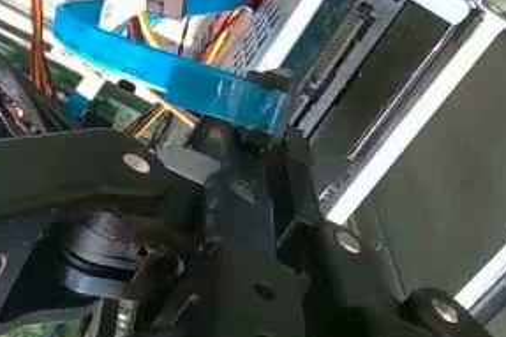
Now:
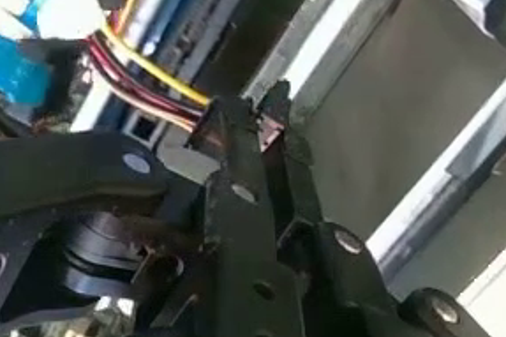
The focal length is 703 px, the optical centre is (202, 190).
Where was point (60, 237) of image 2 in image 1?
on the gripper
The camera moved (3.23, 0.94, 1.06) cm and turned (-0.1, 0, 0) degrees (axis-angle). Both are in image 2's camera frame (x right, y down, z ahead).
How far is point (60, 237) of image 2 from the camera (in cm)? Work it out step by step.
In image 1: it moves with the camera, so can't triangulate
Depth ≈ 10.7 cm
